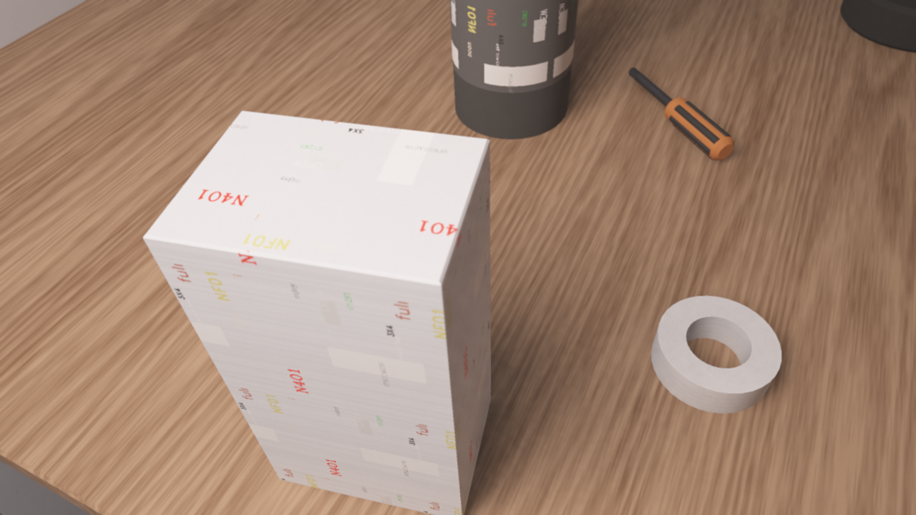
The distance from the screwdriver near (690, 121) to the box near (344, 300) is 35cm.
The distance from the camera to the spot at (81, 271) is 41cm.
Going straight from the spot at (507, 61) to the spot at (81, 271) covers 30cm.
The actual distance between the spot at (394, 261) and the spot at (891, 96) is close to 49cm.
Measured from the camera, the screwdriver near (690, 121) is 46cm away.
The box near (344, 300) appears at a camera distance of 19cm.
The spot at (507, 61) is at a depth of 43cm.
